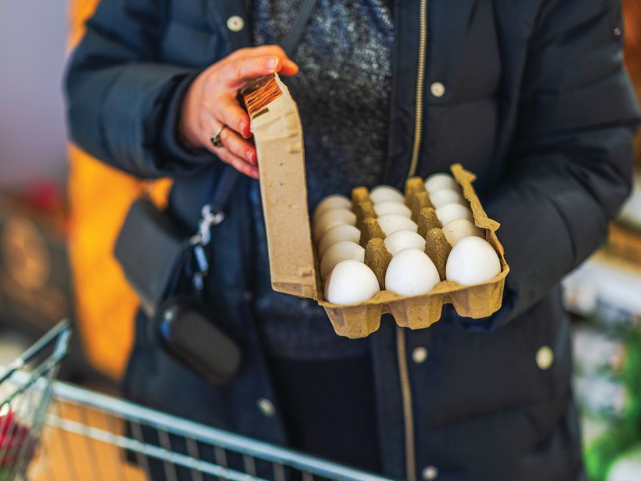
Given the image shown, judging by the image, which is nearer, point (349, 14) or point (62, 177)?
point (349, 14)

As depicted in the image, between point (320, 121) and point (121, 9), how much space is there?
0.31 metres

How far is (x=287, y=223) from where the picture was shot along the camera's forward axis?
758mm

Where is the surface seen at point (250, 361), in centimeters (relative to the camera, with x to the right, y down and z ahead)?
(-9, 15, 115)

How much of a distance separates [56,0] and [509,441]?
7.62 ft

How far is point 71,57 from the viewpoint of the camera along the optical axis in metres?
1.22

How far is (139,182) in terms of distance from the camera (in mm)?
2301

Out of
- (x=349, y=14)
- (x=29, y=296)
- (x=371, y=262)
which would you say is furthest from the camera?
(x=29, y=296)

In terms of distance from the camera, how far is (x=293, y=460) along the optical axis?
1.03m

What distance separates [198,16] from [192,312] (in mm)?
350

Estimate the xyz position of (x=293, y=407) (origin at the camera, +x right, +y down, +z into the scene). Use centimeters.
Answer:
(-3, 21, 119)

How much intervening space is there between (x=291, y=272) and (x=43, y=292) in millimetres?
2145

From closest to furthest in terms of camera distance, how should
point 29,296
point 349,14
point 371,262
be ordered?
point 371,262, point 349,14, point 29,296

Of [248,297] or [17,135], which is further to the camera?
[17,135]

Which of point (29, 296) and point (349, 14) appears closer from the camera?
point (349, 14)

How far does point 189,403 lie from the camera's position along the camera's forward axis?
123 centimetres

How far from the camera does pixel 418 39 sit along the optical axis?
1.01 metres

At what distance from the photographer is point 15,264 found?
283cm

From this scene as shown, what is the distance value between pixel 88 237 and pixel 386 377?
5.05ft

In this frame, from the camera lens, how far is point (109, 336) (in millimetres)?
2527

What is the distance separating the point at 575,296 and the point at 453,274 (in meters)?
1.02

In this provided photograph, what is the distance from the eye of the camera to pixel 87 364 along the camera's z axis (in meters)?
2.67

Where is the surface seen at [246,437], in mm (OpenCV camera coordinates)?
(-93, 246, 1151)
